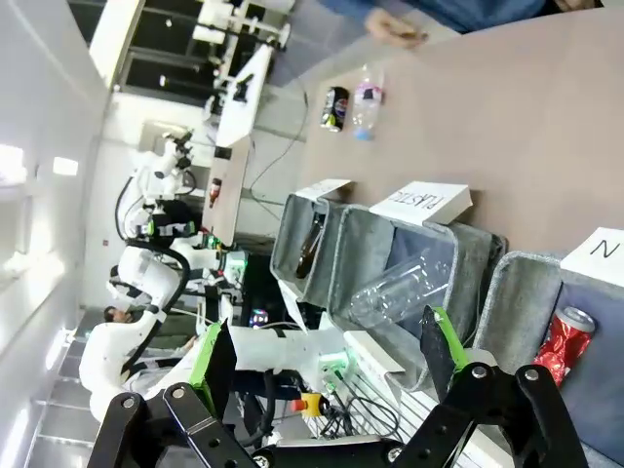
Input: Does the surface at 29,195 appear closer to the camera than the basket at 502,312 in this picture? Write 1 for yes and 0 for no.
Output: 0
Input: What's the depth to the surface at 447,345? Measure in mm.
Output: about 115 mm
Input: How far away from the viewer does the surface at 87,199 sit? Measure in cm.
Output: about 447.3 cm
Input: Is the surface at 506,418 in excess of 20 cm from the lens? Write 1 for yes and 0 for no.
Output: 0
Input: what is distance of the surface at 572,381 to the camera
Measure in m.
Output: about 0.298 m
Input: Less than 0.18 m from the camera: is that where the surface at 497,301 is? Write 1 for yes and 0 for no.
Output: 0
